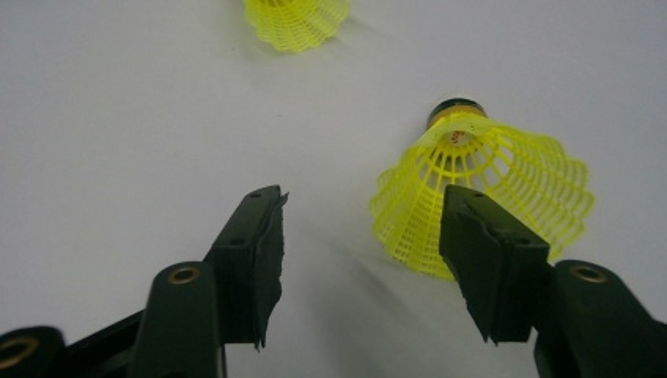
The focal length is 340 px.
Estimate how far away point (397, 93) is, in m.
0.185
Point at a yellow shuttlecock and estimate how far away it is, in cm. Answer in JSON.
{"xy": [294, 24], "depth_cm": 20.5}
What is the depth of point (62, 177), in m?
0.144
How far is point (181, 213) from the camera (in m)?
0.138
